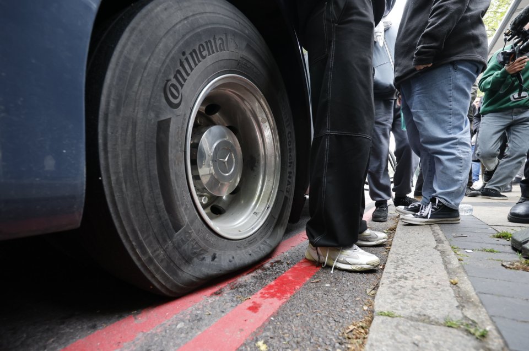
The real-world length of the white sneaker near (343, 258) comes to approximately 0.3 metres.
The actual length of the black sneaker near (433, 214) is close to 0.3 metres.
